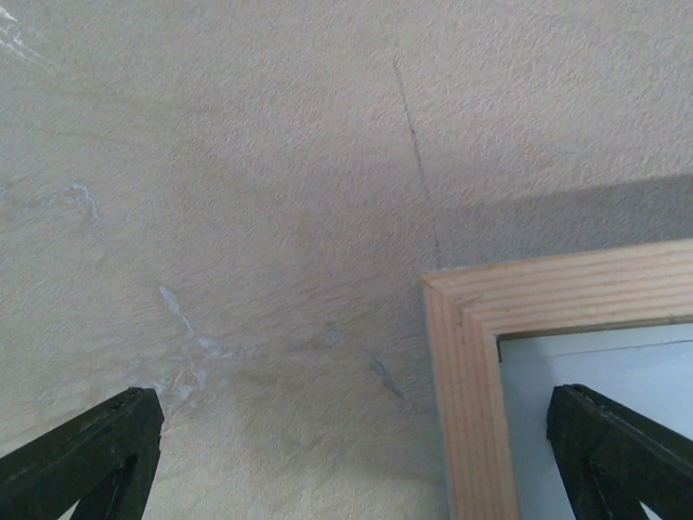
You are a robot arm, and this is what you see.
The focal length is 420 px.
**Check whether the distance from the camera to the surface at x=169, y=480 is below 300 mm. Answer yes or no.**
Yes.

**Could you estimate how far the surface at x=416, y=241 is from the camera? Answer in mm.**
115 mm.

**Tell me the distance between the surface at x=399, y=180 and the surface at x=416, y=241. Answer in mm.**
18 mm.

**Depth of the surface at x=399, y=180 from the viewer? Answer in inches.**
4.6 in.

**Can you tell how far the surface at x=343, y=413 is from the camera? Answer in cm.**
11.4 cm.

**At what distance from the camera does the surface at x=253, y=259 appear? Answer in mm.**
123 mm.

